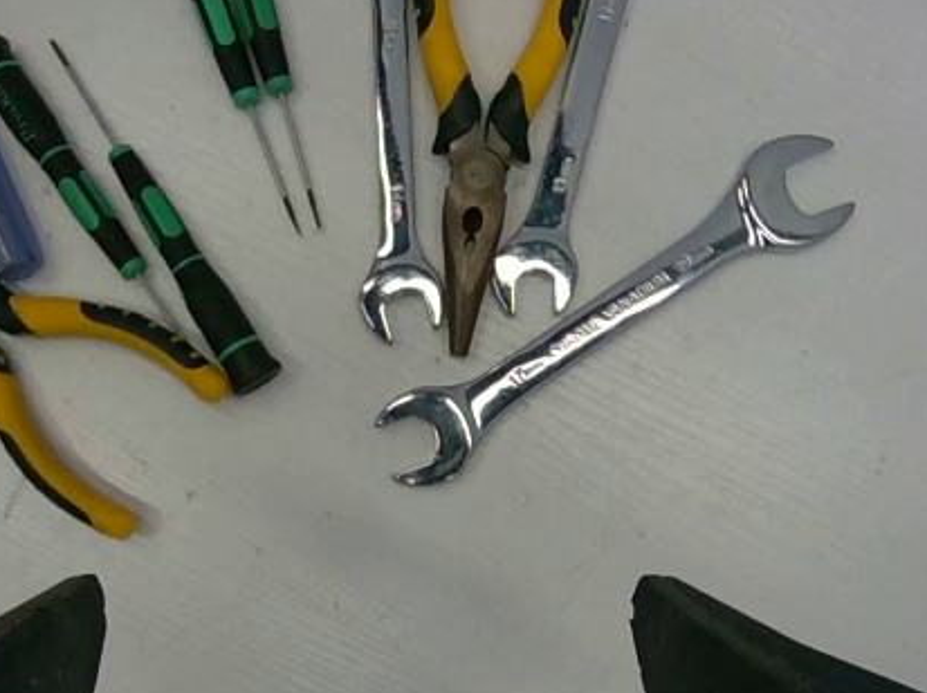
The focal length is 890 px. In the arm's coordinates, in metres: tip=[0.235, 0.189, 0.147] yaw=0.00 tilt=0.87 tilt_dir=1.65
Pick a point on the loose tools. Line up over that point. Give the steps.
Loose tools: pixel (274, 68)
Where the gripper would land: (408, 543)
Error right in the image ≈ -0.044 m
Error up in the image ≈ 0.164 m
Image right, in the arm's axes = (cos(yaw), sin(yaw)) = (cos(0.00), sin(0.00)) = (1.000, 0.000)
Image up, in the arm's axes = (-sin(yaw), cos(yaw)) = (0.000, 1.000)
Move = error right × image right + error up × image up = -0.044 × (1.000, 0.000) + 0.164 × (0.000, 1.000) = (-0.044, 0.164) m
New position = tip + move = (0.235, 0.189) + (-0.044, 0.164) = (0.191, 0.353) m
Distance to move = √((-0.044)² + 0.164²) = 0.170 m
Lined up to begin with (within 0.02 m)? 0.170 ≥ 0.02, so no
